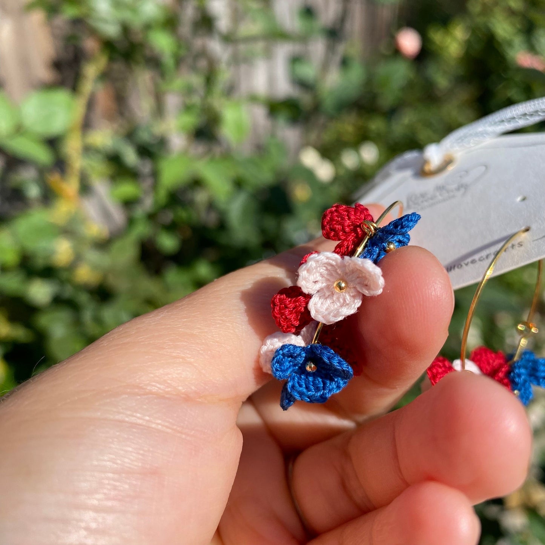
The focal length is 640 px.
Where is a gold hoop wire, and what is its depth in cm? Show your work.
Position in the image: (363, 244)
Edge pixels: (310, 343), (396, 200)
Apparent span = √((396 − 310)² + (343 − 200)²) = 167 px
True span ≈ 2.4 cm
Depth = focal length × true span / apparent span = 640 × 2.4 / 167 = 9.2 cm
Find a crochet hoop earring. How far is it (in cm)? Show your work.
Position in the image: (329, 302)
Edge pixels: (280, 405), (396, 201)
Apparent span = √((396 − 280)² + (405 − 201)²) = 235 px
True span ≈ 3.4 cm
Depth = focal length × true span / apparent span = 640 × 3.4 / 235 = 9.3 cm
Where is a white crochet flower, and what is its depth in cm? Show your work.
Position in the image: (337, 284)
Edge pixels: (302, 290), (382, 277)
Apparent span = √((382 − 302)² + (290 − 277)²) = 81 px
True span ≈ 1.1 cm
Depth = focal length × true span / apparent span = 640 × 1.1 / 81 = 8.7 cm
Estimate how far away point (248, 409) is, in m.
0.12
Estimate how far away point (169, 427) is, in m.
0.09
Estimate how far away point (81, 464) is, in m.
0.08
